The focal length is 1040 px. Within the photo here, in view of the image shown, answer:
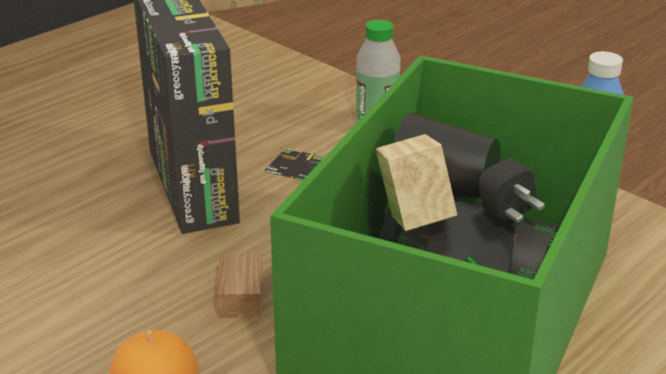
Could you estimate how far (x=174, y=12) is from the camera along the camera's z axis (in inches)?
39.82

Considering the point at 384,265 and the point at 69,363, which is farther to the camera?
the point at 69,363

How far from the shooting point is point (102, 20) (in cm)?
147.8

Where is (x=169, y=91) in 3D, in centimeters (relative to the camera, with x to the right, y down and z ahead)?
(-14.8, -8.7, 94.5)

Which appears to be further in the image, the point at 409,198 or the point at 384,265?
the point at 409,198

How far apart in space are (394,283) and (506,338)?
3.38 inches

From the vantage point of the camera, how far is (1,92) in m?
1.29

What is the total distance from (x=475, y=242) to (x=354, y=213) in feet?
0.35

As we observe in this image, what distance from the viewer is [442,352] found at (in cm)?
74.6

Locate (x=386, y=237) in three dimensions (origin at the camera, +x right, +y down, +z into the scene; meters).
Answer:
(0.046, 0.044, 0.910)

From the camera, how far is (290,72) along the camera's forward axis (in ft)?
4.39

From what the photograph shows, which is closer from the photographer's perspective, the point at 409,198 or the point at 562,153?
the point at 409,198

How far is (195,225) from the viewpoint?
1029 millimetres

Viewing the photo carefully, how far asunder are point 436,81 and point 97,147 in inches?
16.32

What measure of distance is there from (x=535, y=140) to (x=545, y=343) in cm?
25.9

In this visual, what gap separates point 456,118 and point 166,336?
1.171ft

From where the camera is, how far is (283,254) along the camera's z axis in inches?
30.15

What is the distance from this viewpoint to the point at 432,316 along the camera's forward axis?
73.3cm

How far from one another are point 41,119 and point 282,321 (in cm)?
55.6

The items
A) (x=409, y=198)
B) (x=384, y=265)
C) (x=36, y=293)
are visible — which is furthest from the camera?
(x=36, y=293)

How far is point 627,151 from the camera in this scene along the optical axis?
2.63 metres

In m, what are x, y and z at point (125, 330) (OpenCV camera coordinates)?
(-0.180, 0.125, 0.906)

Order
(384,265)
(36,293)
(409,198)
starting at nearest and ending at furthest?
(384,265), (409,198), (36,293)
